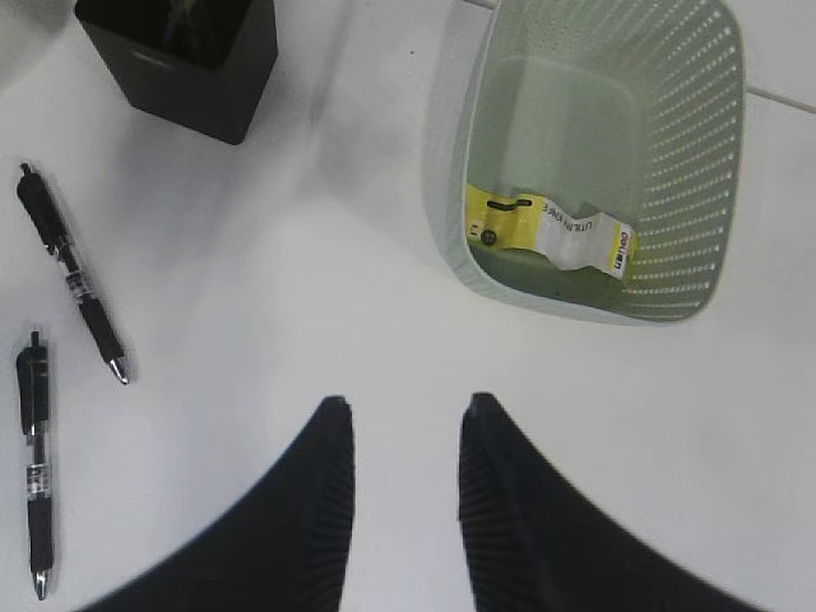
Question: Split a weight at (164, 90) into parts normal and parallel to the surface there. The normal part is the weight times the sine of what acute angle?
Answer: around 0 degrees

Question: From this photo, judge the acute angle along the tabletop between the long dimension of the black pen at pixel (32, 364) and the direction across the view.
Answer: around 82 degrees

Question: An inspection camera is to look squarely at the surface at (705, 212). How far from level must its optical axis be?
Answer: around 2 degrees

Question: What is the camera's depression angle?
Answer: around 79 degrees

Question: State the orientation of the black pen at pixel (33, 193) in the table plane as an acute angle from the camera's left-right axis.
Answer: around 61 degrees

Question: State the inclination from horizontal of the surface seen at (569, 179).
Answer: around 3 degrees

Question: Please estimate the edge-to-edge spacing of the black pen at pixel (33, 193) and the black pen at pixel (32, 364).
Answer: around 2.5 cm

